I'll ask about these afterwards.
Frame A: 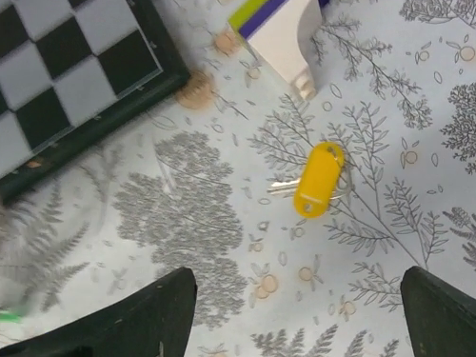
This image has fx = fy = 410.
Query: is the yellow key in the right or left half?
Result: right
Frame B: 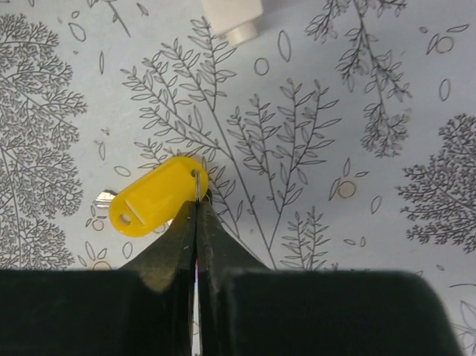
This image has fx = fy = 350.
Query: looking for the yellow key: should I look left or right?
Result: left
